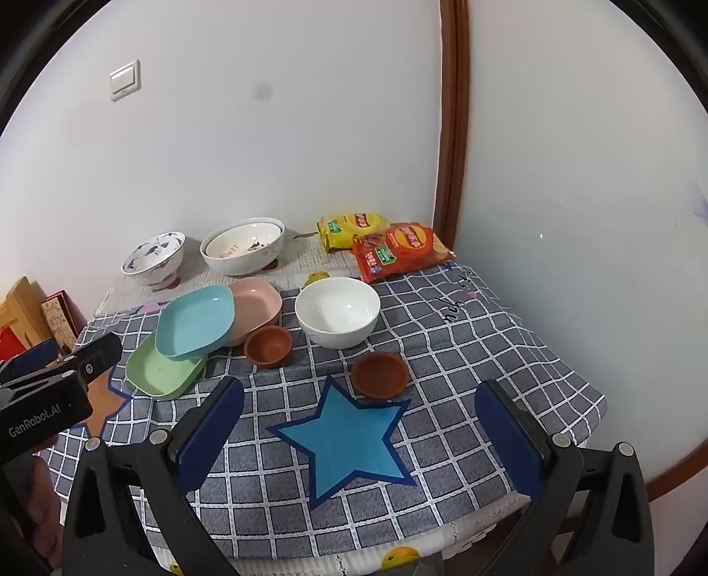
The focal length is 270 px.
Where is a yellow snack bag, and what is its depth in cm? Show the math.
Location: (352, 228)
Endpoints: (319, 236), (389, 224)
Size in the image = sqrt((389 - 319)^2 + (236 - 224)^2) = 71 px
True size: about 16.9 cm
Distance from the camera = focal length * true size / size in the image = 270 * 16.9 / 71 = 64.3 cm
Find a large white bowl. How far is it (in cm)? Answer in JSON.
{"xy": [242, 246], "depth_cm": 61.7}
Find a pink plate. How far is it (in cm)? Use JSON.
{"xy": [259, 301], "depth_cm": 47.0}
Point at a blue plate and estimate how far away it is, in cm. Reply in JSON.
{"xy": [195, 321], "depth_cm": 38.8}
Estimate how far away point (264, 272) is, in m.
0.551
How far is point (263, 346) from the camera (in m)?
0.386
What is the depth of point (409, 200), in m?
0.726
